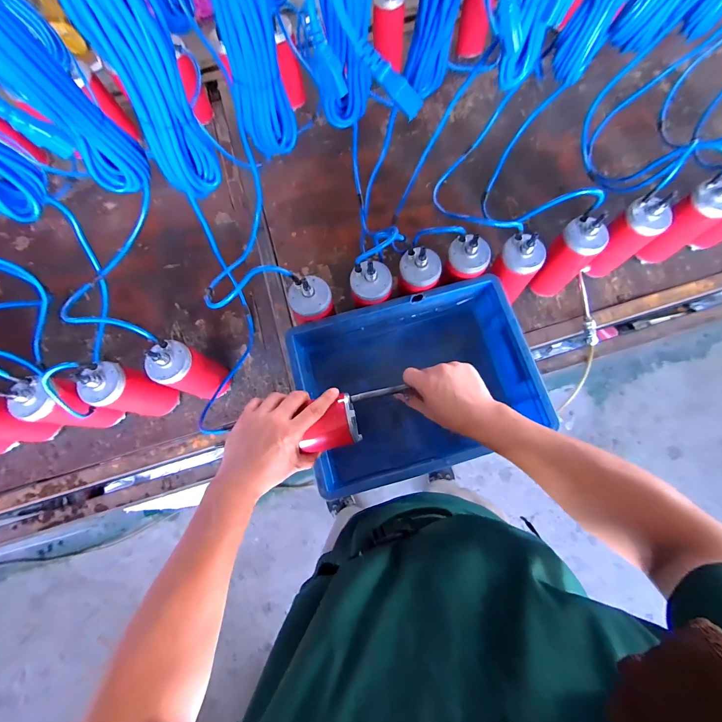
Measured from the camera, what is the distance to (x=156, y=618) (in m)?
0.33

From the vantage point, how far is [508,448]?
0.41 meters

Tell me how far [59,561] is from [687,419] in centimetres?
267.5

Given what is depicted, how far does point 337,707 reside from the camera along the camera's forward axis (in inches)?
8.60

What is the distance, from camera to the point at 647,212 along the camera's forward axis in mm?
576

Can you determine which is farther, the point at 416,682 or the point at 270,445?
the point at 270,445

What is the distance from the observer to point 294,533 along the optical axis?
1.36m

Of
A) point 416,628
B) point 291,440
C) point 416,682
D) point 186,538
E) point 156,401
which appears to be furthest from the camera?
point 156,401

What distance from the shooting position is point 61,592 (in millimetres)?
1291

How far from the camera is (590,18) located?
0.43m

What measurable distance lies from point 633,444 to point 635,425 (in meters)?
0.08

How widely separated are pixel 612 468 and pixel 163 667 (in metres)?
0.50

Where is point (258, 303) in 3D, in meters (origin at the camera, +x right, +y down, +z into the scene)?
(-0.234, -0.133, 0.758)

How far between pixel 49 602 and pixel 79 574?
11.9 cm

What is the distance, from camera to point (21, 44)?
0.31 meters

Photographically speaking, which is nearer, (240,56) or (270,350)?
(240,56)

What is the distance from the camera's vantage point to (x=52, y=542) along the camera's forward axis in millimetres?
1368

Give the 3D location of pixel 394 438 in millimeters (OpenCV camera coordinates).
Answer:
(67, 153, 655)

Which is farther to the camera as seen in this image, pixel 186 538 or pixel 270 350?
pixel 270 350

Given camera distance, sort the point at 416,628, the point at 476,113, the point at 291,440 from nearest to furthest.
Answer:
the point at 416,628 → the point at 291,440 → the point at 476,113

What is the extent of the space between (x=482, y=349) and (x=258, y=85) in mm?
563

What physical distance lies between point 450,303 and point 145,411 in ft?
2.19

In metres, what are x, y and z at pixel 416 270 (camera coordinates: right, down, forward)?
(0.098, -0.160, 0.573)
